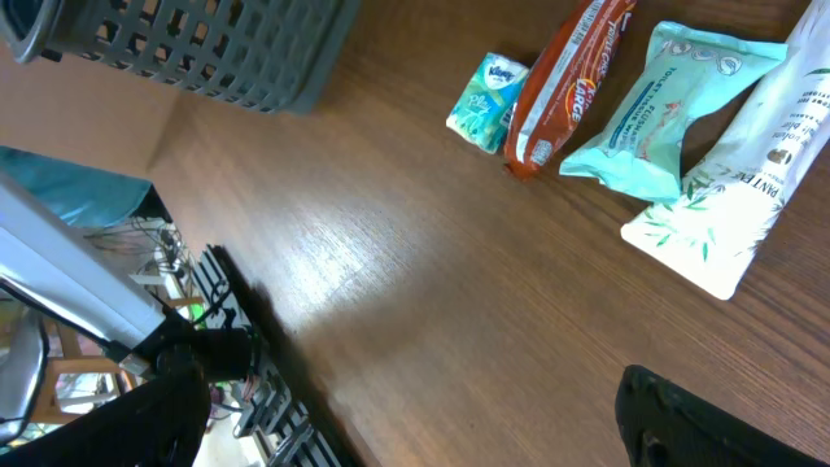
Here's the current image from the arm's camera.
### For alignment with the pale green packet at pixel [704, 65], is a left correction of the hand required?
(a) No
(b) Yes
(a)

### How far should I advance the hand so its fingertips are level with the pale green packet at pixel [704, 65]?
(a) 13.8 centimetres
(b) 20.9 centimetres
(b)

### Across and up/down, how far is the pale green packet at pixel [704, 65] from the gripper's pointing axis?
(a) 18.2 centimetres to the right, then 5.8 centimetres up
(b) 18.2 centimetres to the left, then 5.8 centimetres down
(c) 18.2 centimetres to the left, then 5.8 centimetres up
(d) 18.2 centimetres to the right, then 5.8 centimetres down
(a)

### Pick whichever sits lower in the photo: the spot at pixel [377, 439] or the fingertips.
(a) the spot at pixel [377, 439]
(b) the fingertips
(a)

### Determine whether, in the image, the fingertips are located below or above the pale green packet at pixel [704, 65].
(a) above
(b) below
(b)

